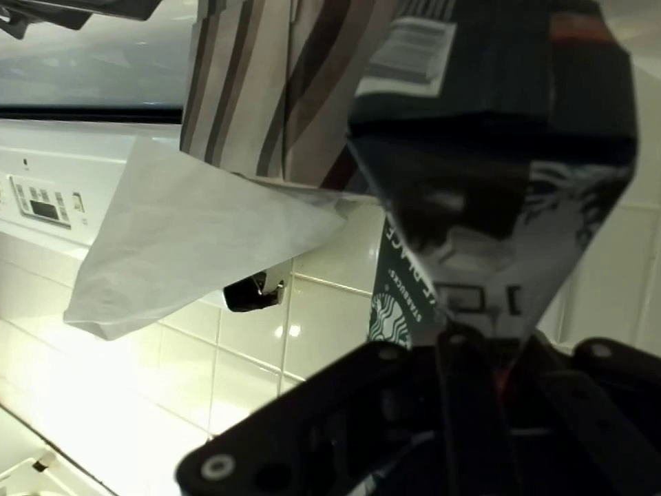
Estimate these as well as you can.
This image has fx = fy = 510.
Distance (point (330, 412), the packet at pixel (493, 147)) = 6 cm
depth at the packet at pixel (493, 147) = 9 cm
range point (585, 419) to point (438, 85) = 7 cm
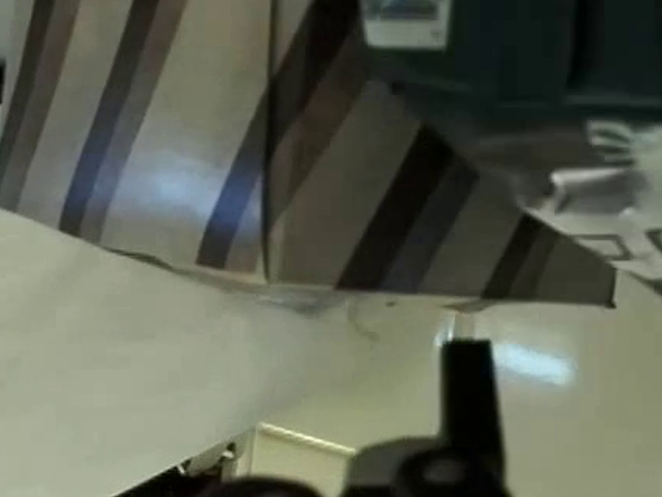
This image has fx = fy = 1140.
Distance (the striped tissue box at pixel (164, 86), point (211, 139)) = 2 cm
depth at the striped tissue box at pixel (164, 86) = 22 cm
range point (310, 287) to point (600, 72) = 9 cm
